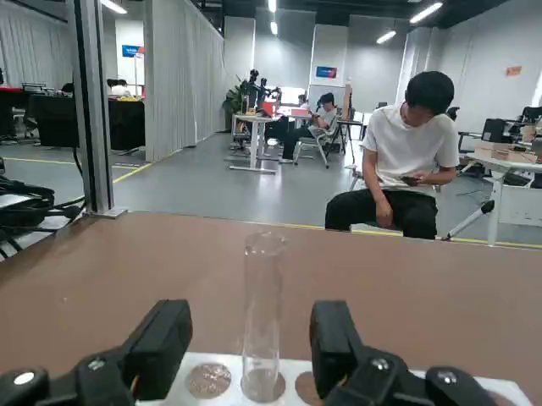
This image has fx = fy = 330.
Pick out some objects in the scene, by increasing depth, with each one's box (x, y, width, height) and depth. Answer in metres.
1. clear plastic tube: [241, 233, 45, 169]; 0.134 m
2. white desk: [467, 148, 75, 98]; 2.207 m
3. office chair: [294, 115, 45, 53]; 5.003 m
4. white desk: [230, 115, 46, 59]; 5.183 m
5. white curtain: [145, 0, 81, 161]; 5.349 m
6. white curtain: [0, 0, 73, 89]; 5.406 m
7. office chair: [230, 123, 22, 33]; 6.140 m
8. green potted plant: [223, 85, 19, 46]; 6.979 m

